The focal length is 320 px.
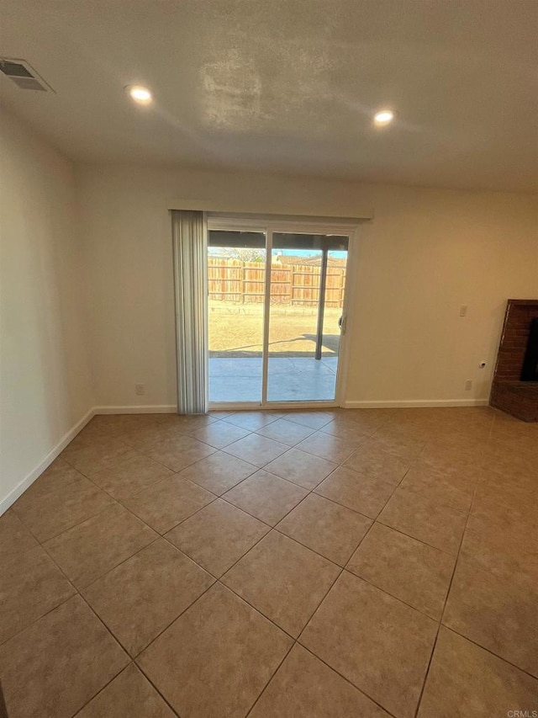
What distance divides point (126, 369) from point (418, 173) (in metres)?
3.51

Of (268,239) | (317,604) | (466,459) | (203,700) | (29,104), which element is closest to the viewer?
(203,700)

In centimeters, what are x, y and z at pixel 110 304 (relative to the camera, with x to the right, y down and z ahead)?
(-162, -56, 325)

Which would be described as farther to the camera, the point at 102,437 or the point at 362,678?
the point at 102,437

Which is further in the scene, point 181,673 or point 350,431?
point 350,431

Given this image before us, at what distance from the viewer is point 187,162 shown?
288 centimetres

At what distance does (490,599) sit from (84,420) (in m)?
3.43

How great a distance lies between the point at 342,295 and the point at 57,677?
139 inches

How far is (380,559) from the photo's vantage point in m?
1.73

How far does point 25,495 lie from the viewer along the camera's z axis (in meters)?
2.16

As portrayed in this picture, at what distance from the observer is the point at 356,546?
181 centimetres

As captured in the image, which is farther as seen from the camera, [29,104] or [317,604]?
[29,104]

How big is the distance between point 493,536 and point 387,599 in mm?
892

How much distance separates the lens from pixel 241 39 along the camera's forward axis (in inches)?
55.1

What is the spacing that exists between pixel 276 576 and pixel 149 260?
2929 mm

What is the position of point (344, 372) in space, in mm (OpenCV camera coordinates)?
(911, 163, 3834)

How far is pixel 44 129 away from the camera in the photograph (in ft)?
7.39

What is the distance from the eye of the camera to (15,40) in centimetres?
143

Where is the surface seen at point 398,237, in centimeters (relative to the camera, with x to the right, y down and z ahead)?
(142, -134, 349)

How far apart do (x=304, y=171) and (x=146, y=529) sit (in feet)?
10.5

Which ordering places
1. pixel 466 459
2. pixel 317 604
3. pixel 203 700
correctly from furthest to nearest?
pixel 466 459, pixel 317 604, pixel 203 700

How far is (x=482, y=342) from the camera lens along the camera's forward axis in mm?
3922

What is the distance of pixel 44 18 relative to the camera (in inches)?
51.5
